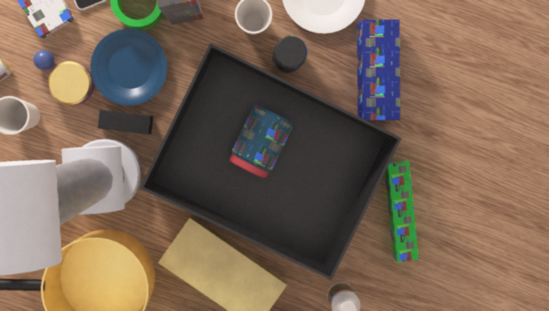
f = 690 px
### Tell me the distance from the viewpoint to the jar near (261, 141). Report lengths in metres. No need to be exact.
1.3 m

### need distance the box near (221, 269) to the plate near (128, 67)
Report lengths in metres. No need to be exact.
0.4 m

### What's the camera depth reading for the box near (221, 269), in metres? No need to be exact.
1.4 m

